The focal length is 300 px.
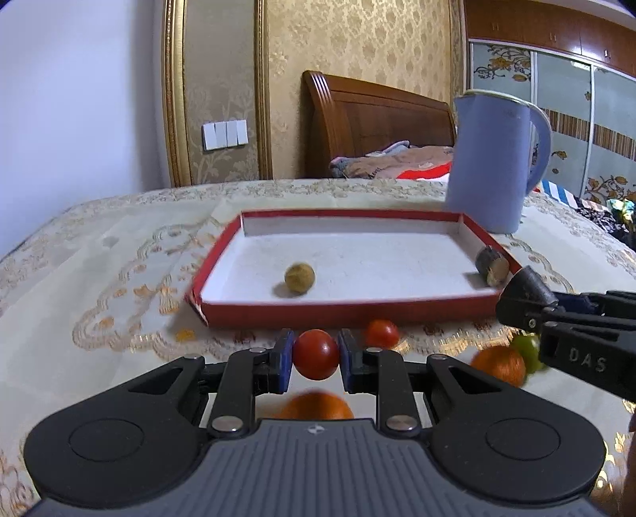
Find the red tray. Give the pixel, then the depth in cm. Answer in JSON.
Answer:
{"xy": [342, 308], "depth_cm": 22.7}

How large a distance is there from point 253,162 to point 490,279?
980mm

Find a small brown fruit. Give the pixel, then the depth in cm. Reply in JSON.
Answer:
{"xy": [299, 277], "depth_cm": 27.7}

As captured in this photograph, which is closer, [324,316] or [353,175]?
[324,316]

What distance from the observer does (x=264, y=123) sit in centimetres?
103.2

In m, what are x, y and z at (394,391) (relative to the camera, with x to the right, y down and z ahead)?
(0.022, 0.035, 0.075)

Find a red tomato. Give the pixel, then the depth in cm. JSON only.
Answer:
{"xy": [316, 354], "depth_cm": 13.0}

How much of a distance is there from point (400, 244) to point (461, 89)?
121.50 inches

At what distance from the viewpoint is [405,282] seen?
0.994 ft

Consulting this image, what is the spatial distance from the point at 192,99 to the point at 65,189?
1.625 feet

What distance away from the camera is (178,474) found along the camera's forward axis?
0.135 feet

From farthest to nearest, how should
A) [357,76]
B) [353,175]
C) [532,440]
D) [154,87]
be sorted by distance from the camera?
1. [357,76]
2. [353,175]
3. [154,87]
4. [532,440]

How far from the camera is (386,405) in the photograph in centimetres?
6.9

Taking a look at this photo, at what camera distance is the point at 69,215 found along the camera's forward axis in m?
0.542

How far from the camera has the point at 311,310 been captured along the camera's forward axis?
227 millimetres

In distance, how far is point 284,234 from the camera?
1.305 ft

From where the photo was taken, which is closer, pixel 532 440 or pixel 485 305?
pixel 532 440

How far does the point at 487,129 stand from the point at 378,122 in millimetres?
1223

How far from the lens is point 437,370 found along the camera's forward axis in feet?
0.279

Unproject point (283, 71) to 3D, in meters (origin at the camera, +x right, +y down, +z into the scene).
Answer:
(-0.131, -0.801, 1.050)
